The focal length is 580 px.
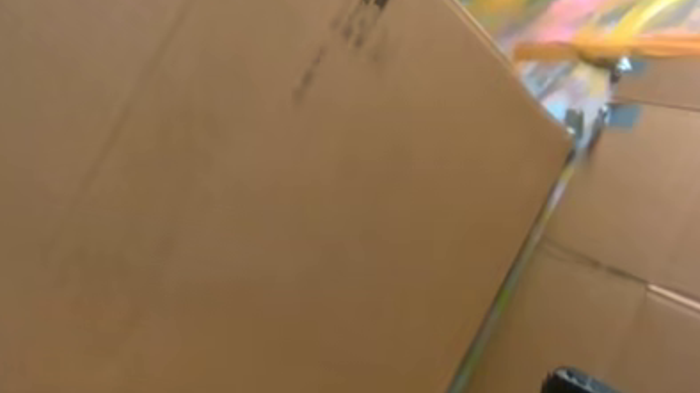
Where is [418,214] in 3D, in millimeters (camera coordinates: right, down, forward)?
(103, 27, 931)

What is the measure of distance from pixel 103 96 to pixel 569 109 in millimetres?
943

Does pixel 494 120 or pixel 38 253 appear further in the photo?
pixel 494 120

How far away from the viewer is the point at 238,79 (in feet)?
2.168

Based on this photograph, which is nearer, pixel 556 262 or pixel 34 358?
pixel 34 358

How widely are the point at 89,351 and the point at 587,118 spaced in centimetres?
100.8

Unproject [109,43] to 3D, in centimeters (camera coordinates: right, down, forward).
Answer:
(-24.5, -15.6, 55.6)

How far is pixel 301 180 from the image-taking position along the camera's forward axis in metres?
0.763

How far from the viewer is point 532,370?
3.594ft

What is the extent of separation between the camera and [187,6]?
59.6 cm

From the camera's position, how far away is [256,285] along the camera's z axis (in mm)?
768

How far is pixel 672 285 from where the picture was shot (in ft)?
3.275

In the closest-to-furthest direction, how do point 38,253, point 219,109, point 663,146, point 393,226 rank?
point 38,253, point 219,109, point 393,226, point 663,146

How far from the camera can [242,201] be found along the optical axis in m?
0.716

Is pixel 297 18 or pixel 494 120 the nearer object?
pixel 297 18

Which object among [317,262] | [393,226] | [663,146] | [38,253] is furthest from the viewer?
[663,146]

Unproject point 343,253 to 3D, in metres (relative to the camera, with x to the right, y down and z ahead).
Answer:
(-0.012, 0.083, 0.854)

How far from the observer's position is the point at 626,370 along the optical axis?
994mm

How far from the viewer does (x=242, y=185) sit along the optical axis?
0.708m

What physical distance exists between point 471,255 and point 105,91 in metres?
0.702

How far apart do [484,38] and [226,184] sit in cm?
46.5

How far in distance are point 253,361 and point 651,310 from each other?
0.647m

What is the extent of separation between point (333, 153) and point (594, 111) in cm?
66.2
